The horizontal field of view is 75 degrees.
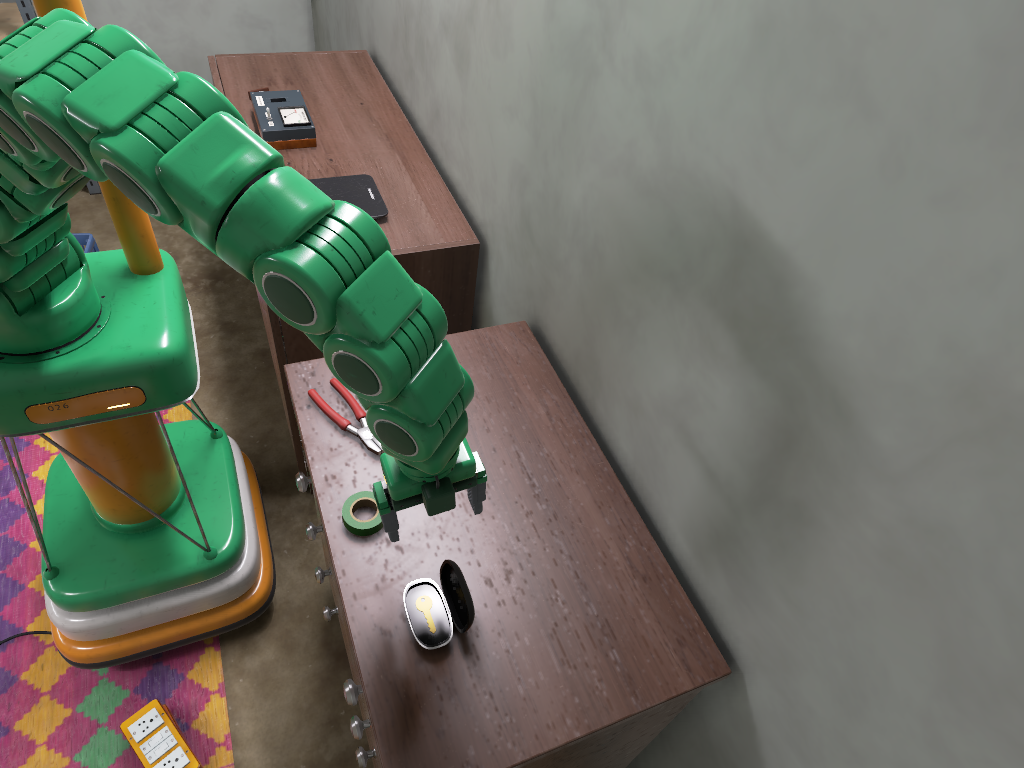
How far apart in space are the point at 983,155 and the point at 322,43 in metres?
2.84

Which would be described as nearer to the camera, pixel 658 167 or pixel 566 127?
pixel 658 167

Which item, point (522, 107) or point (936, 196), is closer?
point (936, 196)

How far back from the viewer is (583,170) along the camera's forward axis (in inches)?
39.04

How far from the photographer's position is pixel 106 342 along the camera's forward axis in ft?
3.27

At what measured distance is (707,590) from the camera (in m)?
0.91

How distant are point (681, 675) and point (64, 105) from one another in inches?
34.69

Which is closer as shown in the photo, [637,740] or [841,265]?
[841,265]

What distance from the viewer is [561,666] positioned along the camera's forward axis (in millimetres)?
845

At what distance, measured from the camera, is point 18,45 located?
556 millimetres

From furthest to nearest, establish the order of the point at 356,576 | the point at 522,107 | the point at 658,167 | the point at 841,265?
the point at 522,107, the point at 356,576, the point at 658,167, the point at 841,265

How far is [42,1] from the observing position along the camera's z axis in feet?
2.63

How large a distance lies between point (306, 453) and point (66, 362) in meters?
0.36

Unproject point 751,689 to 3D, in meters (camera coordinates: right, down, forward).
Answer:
(0.310, 0.396, 0.863)

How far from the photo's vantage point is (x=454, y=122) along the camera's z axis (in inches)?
57.91

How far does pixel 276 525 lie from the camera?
1.78 metres

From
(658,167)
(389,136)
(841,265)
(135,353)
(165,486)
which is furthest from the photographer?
(389,136)

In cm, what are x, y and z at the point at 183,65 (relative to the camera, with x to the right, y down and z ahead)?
(-138.4, -134.2, 280.7)

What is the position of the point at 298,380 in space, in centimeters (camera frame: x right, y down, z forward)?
(-35.5, -0.6, 110.9)

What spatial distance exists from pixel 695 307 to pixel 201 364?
1788 mm

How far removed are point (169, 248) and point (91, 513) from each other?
4.512 ft

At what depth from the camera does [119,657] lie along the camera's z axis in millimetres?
1420

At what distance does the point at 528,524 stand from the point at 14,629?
132.9cm
